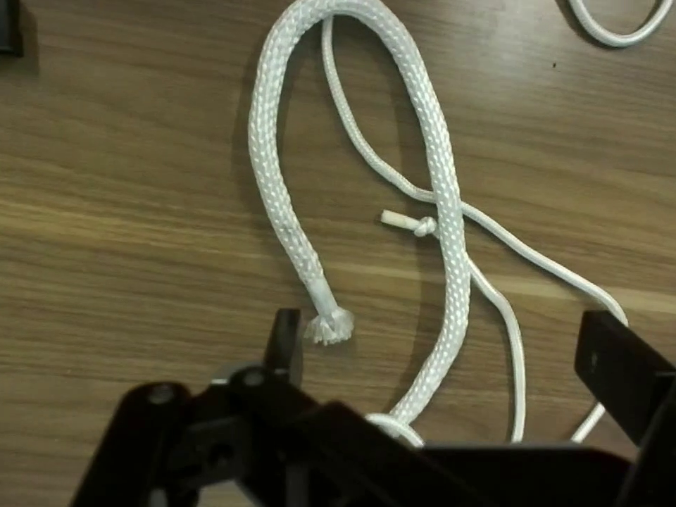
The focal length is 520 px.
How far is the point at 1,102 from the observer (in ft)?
0.798

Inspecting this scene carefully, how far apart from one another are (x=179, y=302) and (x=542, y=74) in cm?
24.1

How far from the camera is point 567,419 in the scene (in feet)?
1.099

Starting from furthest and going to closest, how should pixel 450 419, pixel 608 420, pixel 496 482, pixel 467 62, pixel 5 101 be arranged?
pixel 608 420 > pixel 450 419 > pixel 467 62 > pixel 5 101 > pixel 496 482

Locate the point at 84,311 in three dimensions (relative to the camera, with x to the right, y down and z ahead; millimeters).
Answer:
(-129, 30, 264)

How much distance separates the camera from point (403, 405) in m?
0.302

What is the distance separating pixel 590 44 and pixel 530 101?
0.050 metres

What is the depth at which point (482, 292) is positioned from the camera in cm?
31.0

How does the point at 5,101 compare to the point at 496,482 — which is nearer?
the point at 496,482

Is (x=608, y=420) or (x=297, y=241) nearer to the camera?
(x=297, y=241)

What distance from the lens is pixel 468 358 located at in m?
0.314

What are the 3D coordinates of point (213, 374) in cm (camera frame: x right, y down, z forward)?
(-6.8, 6.6, 28.2)

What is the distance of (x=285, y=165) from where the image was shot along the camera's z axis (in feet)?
0.904

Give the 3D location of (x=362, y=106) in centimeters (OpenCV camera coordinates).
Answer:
(1.3, -7.9, 28.0)

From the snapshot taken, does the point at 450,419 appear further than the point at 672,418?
Yes

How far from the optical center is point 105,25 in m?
0.248

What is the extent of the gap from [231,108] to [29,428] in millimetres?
193

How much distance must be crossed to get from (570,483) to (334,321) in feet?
0.662

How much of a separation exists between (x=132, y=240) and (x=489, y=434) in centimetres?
24.2

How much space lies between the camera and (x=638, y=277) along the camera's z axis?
1.085 feet

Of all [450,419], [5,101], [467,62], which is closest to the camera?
[5,101]

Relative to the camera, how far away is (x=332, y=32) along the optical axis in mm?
271

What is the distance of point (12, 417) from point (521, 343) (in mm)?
285
